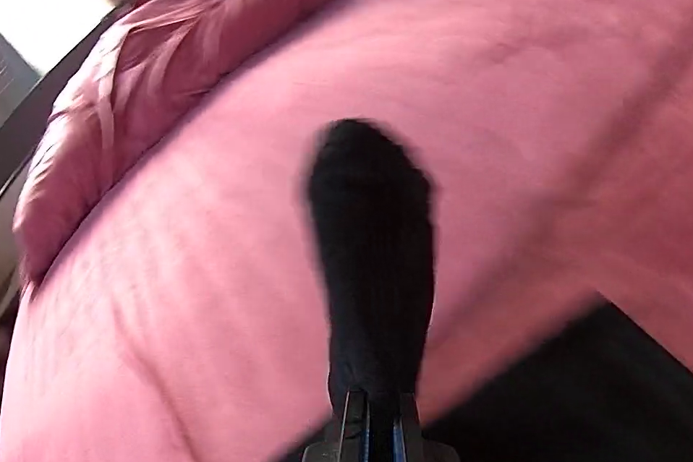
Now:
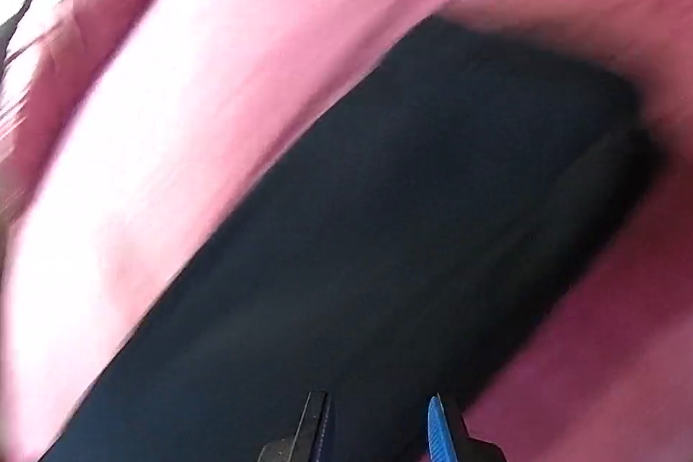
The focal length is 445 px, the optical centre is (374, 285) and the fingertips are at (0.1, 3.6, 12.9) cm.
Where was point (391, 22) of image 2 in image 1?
[536, 262]
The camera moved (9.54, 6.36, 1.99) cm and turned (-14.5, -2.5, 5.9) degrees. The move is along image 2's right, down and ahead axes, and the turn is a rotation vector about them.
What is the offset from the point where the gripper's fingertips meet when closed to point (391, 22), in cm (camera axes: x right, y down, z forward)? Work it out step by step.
In image 1: (536, 262)
Lens distortion: noticeable, but triangulation still works here
With the camera's turn undone = (536, 262) rotated by (14.5, 2.5, -5.9) degrees = (558, 125)
Parallax in x = 558 - 391 = 167 px
Pixels from centre = 558 - 374 = 184 px
Depth = (focal length × move right - pixels from centre × move ahead) / parallax = (445 × 9.54 - 184 × 1.99) / 167 = (4245.3 - 366.16) / 167 = 3879.14 / 167 = 23.2 cm
Right of the camera ≈ 1.0 cm
Down from the camera ≈ -15.7 cm
Offset = (right, down, depth) - fingertips = (1.0, -15.7, 23.2) - (0.1, 3.6, 12.9) = (0.9, -19.3, 10.3) cm
If I closed now, would that point be between the fingertips? no
